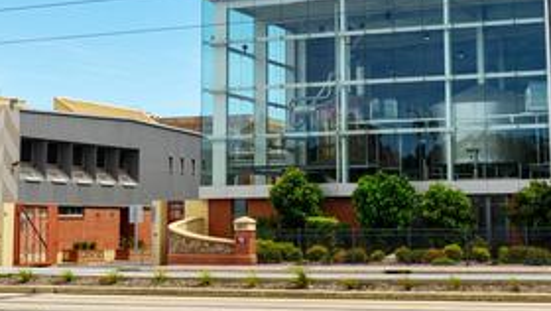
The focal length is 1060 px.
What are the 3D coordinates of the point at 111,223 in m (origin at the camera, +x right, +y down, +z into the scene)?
(-8.04, 3.31, 54.17)

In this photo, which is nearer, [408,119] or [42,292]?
[42,292]

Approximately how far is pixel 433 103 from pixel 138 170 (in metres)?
21.4

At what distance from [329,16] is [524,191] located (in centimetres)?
1250

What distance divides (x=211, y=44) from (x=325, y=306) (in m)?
28.9

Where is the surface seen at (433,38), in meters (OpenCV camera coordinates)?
(6.69, -4.95, 44.27)

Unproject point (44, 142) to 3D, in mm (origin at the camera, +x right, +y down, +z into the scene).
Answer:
(-11175, -679, 53449)

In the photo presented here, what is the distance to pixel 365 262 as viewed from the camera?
39626 millimetres

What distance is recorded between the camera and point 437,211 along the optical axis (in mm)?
40770

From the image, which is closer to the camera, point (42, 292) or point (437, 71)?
point (42, 292)

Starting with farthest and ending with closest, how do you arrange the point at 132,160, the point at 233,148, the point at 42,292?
1. the point at 132,160
2. the point at 233,148
3. the point at 42,292

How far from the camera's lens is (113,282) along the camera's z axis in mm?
27183

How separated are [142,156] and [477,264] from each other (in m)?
27.6

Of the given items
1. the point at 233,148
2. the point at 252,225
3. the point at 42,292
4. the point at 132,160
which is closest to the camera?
the point at 42,292

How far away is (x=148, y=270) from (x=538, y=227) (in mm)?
14232

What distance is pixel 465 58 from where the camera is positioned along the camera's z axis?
143ft

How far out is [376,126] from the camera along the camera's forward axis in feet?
147

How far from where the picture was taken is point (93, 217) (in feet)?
171

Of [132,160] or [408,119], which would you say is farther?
[132,160]

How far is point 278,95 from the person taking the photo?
154 ft

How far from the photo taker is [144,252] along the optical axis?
5071 centimetres

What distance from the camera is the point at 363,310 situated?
19376 mm

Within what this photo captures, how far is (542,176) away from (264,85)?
518 inches
